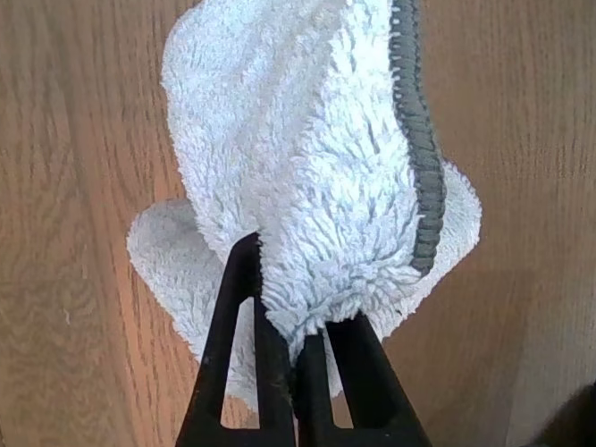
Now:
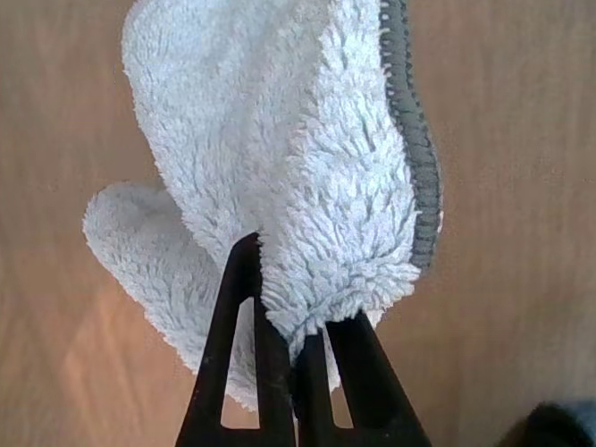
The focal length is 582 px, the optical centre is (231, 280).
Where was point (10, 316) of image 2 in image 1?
[70, 192]
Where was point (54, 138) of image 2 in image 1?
[135, 5]
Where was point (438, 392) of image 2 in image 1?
[498, 339]
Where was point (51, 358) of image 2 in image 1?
[104, 245]
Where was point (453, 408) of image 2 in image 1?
[513, 359]
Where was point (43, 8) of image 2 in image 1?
out of view
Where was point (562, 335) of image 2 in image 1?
out of view
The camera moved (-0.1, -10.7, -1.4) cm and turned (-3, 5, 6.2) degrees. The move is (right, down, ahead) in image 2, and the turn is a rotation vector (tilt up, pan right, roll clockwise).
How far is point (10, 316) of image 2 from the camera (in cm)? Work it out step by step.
Match in image 1: (70, 192)
Lens distortion: small
With the camera's turn undone = (70, 192) rotated by (3, -5, -6.2) degrees = (2, 179)
Parallax in y = 179 - 316 = -137 px
Pixels from centre = 179 - 280 = -101 px
Depth = (focal length * move down - pixels from centre * move ahead) / parallax = (582 * (-10.7) - (-101) * (-1.4)) / (-137) = (-6227.4 - 141.4) / (-137) = -6368.8 / (-137) = 46.5 cm
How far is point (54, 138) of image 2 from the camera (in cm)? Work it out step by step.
Match in image 1: (135, 5)
Lens distortion: small
With the camera's turn undone = (135, 5) rotated by (3, -5, -6.2) degrees = (46, -24)
Parallax in y = -24 - 138 = -162 px
Pixels from centre = -24 - 280 = -304 px
Depth = (focal length * move down - pixels from centre * move ahead) / parallax = (582 * (-10.7) - (-304) * (-1.4)) / (-162) = (-6227.4 - 425.6) / (-162) = -6653 / (-162) = 41.1 cm
